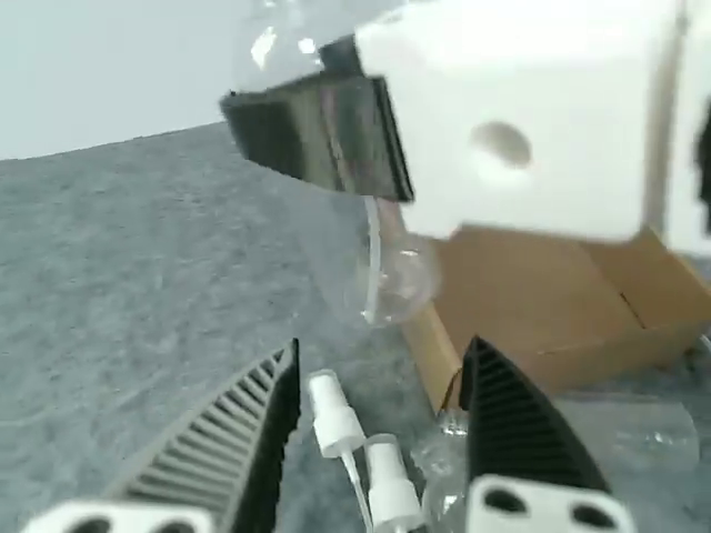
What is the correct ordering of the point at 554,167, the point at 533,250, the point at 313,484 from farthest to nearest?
the point at 533,250 > the point at 313,484 > the point at 554,167

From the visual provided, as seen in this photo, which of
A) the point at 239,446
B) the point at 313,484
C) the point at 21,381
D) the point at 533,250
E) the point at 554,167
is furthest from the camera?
the point at 533,250

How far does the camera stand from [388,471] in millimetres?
233

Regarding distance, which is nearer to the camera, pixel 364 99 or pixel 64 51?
pixel 364 99

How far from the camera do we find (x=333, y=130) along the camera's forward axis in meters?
0.093

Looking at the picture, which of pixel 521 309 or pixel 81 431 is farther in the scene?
pixel 521 309

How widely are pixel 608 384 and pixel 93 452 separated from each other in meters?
0.275

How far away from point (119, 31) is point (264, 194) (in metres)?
0.169

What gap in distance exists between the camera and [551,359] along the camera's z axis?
0.253 metres

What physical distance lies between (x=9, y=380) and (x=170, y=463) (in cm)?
25.9

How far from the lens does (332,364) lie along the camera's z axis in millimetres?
288

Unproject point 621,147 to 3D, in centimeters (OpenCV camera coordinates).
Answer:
(3.2, -1.5, 6.0)

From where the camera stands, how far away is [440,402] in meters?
0.256

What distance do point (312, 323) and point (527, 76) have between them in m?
0.256

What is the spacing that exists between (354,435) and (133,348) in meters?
0.145

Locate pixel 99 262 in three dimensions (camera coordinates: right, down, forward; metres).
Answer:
(-0.175, -0.004, 0.345)

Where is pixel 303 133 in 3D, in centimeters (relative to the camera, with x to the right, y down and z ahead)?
(-1.0, -2.7, 10.2)

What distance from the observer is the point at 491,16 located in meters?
0.065

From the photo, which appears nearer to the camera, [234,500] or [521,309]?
[234,500]

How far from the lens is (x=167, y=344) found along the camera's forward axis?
0.298 meters

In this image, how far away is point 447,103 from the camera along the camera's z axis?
73mm

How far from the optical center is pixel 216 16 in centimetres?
41.2

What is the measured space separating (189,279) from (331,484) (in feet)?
0.544
